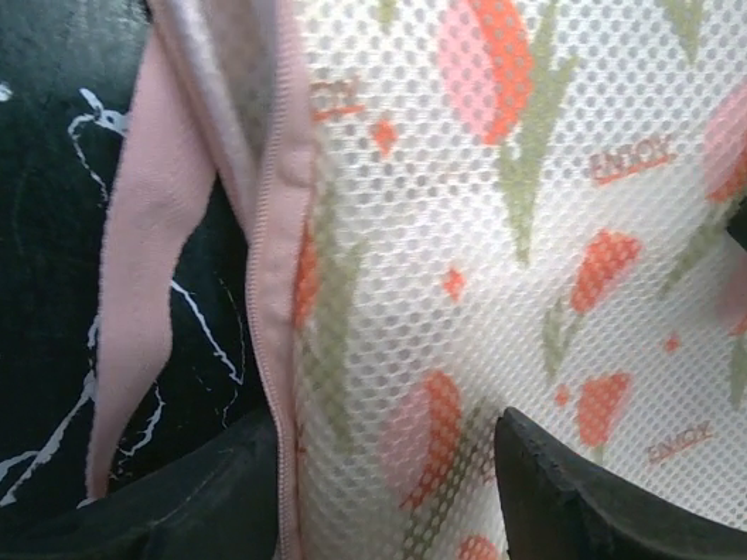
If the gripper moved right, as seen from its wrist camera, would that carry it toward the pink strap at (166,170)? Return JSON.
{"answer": "no"}
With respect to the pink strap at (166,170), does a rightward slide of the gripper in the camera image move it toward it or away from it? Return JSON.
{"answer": "away from it"}
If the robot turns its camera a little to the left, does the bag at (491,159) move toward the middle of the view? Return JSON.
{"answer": "no"}
